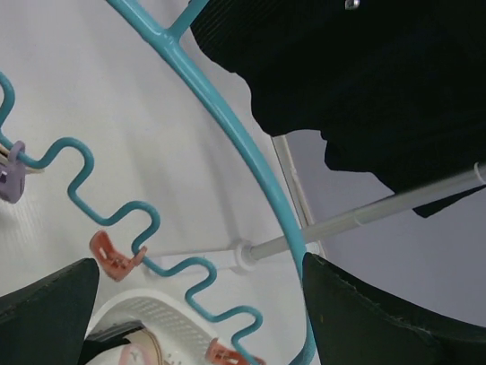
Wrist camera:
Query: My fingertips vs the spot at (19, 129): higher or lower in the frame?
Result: lower
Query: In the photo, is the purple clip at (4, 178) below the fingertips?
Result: no
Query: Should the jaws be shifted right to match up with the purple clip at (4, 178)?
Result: no
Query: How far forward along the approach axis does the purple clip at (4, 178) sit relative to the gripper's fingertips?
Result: approximately 7.0cm
